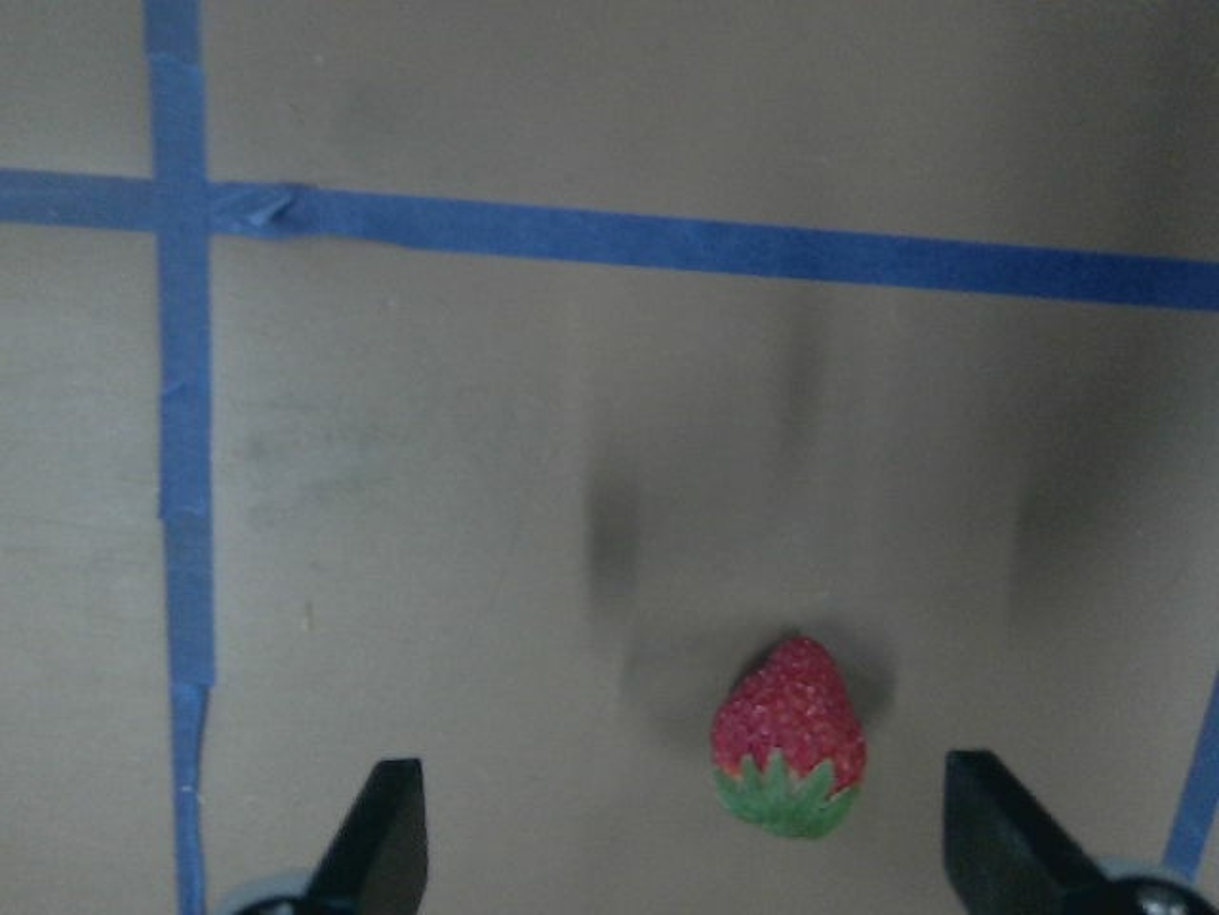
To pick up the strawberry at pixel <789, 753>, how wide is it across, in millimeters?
31 millimeters

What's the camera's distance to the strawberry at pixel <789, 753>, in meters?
0.177 meters

